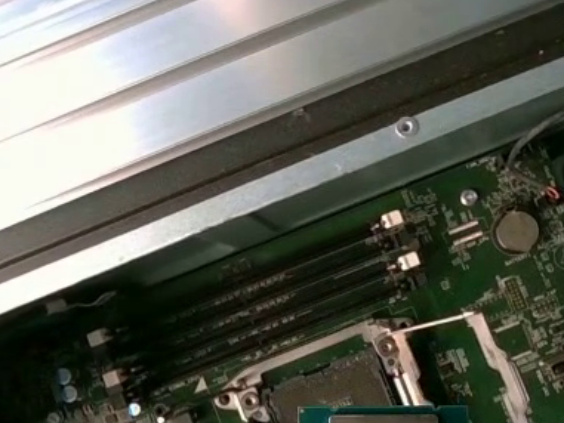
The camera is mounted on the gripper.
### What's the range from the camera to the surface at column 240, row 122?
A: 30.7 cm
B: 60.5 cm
A

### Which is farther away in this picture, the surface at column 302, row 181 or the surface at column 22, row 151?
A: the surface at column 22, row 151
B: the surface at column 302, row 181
A

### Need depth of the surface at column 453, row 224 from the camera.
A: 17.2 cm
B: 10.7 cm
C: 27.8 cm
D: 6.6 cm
C

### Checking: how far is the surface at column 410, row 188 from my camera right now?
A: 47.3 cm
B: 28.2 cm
B

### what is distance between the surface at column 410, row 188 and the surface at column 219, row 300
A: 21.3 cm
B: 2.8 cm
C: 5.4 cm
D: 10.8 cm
D

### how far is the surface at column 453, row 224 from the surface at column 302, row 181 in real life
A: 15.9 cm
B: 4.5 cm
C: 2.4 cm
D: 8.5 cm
A

